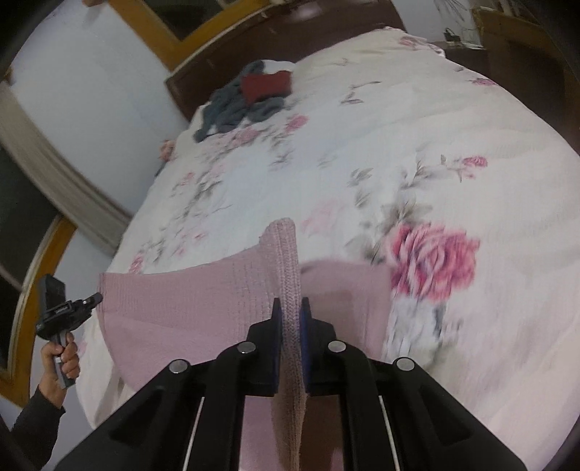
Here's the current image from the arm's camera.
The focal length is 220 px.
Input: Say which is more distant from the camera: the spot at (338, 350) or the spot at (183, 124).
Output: spot at (183, 124)
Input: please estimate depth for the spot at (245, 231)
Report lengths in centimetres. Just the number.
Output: 45.7
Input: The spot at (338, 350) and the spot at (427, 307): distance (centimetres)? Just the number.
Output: 16.8
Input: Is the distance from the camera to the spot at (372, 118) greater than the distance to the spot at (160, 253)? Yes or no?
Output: no
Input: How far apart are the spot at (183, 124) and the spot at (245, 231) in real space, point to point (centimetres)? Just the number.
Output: 177.1
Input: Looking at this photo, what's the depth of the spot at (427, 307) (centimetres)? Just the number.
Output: 19.0
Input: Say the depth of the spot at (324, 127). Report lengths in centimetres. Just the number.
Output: 51.2
